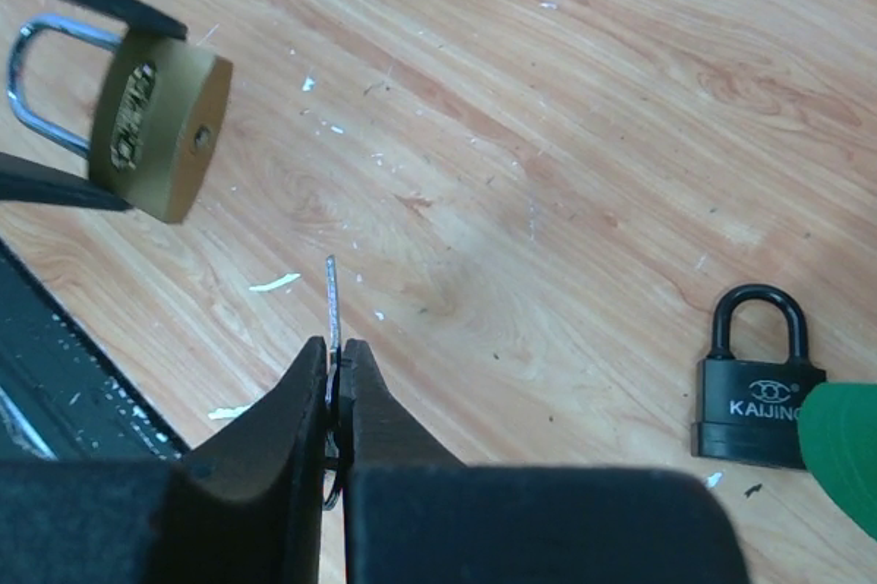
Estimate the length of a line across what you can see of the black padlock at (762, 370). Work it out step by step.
True size: about 8.8 cm
Edge pixels: (749, 463), (774, 288)
Size in pixels = sqrt((774 - 749)^2 + (463 - 288)^2) = 177 px
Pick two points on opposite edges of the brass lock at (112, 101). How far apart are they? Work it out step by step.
True size: about 4.9 cm
Edge pixels: (88, 165), (139, 31)
Size in pixels = sqrt((139 - 88)^2 + (165 - 31)^2) = 143 px
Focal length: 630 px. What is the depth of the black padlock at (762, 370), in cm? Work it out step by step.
Distance = focal length * true size / size in pixels = 630 * 8.8 / 177 = 31.3 cm
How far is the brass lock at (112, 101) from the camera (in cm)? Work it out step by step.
Distance = focal length * true size / size in pixels = 630 * 4.9 / 143 = 21.6 cm
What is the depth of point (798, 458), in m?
0.28
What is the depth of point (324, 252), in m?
0.39
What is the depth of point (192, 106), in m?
0.20
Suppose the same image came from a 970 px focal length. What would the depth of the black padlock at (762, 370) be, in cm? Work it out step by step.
Distance = focal length * true size / size in pixels = 970 * 8.8 / 177 = 48.2 cm
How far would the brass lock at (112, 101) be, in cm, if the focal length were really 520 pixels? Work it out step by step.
Distance = focal length * true size / size in pixels = 520 * 4.9 / 143 = 17.8 cm
